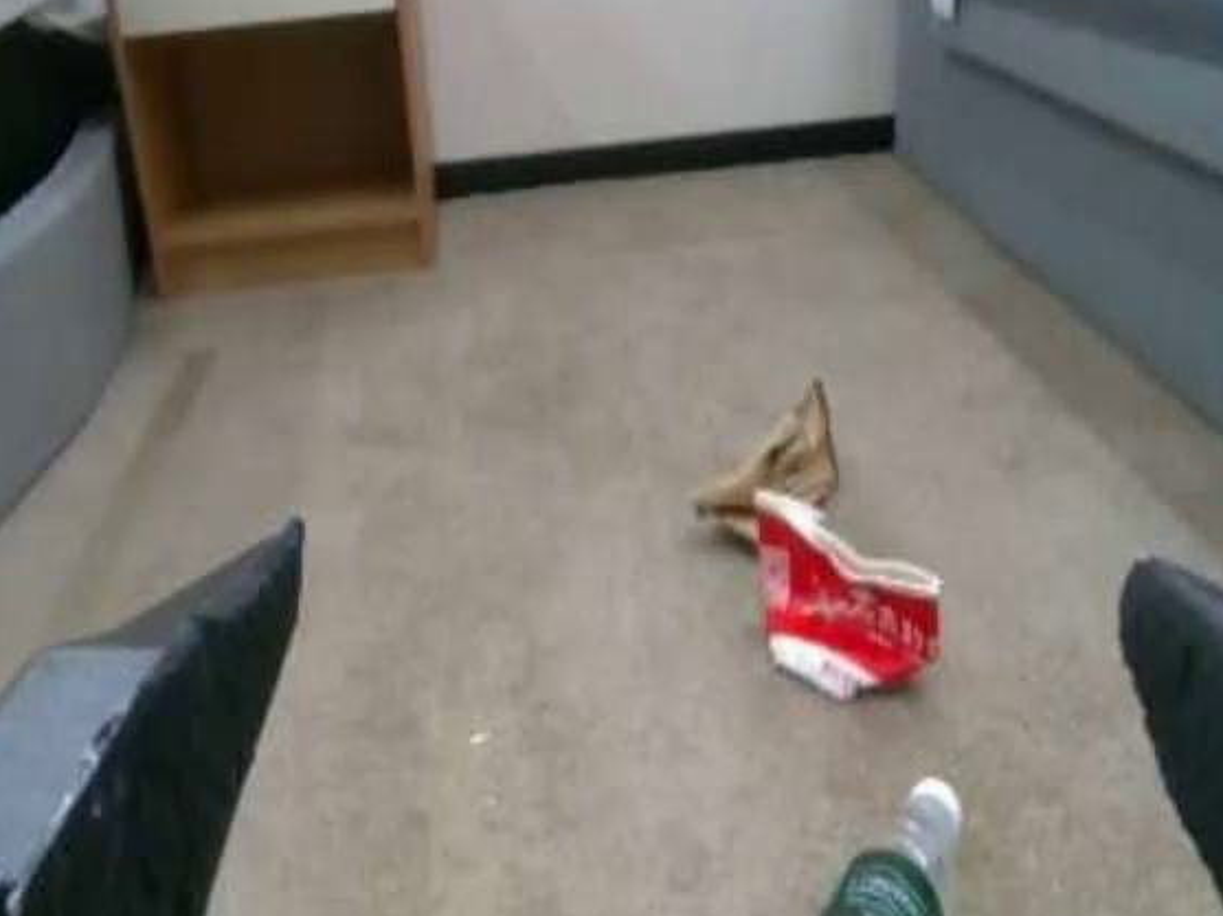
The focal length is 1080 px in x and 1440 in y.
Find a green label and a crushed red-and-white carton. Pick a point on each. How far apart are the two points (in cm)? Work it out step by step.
Green label: at (888, 892), depth ≈ 55.2 cm
Crushed red-and-white carton: at (850, 618), depth ≈ 79.0 cm
Gap across the image ≈ 10.6 cm
Depth gap = 79.0 − 55.2 = 23.8 cm
Distance = √(gap across the image² + depth gap²) = √(10.6² + 23.8²) = 26.1 cm
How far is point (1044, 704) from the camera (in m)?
0.770
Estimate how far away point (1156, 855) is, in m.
0.656
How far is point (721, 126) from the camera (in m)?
1.909
